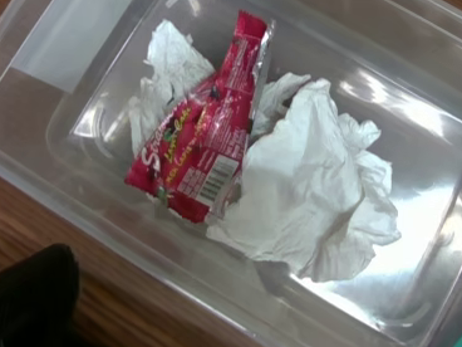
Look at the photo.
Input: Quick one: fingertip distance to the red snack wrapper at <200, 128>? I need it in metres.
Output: 0.181 m away.
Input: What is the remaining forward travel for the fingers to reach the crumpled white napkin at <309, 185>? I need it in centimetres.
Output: Close to 15.0 cm.
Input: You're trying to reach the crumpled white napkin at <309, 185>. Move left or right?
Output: The crumpled white napkin at <309, 185>? right.
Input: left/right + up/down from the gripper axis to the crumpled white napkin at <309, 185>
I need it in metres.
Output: Move 0.024 m to the right and 0.081 m down.
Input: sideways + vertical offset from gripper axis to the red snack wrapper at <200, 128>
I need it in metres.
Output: The alignment correction needed for the red snack wrapper at <200, 128> in the tool frame is 0.048 m to the left and 0.049 m down.
